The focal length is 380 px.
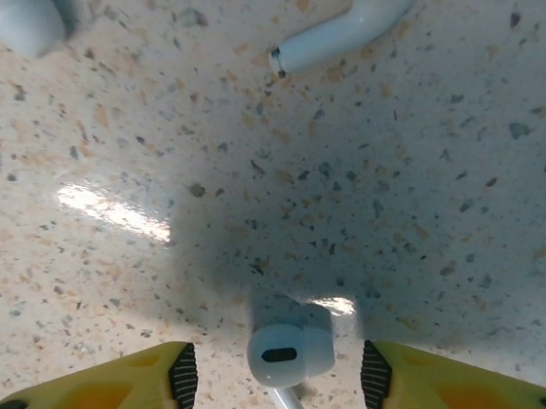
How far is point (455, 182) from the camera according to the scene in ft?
0.28

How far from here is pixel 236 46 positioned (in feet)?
0.26

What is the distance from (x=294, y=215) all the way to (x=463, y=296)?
0.05m

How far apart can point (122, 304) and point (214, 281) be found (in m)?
0.03

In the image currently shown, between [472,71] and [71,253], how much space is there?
10.4cm

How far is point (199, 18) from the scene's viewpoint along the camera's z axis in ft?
0.26

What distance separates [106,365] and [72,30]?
2.77 inches

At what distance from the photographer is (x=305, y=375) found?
9.5cm

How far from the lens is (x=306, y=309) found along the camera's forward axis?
98 mm

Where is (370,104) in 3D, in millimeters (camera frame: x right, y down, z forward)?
(20, -21, 80)

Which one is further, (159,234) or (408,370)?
(159,234)

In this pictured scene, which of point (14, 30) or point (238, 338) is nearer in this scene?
point (14, 30)

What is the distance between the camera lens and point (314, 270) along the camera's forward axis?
94 millimetres

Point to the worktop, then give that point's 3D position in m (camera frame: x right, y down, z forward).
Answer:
(398,224), at (0.029, 0.005, 0.088)

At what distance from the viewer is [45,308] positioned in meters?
0.11

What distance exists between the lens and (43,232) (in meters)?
0.10

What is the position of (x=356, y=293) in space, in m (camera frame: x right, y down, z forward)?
(0.021, 0.022, 0.095)
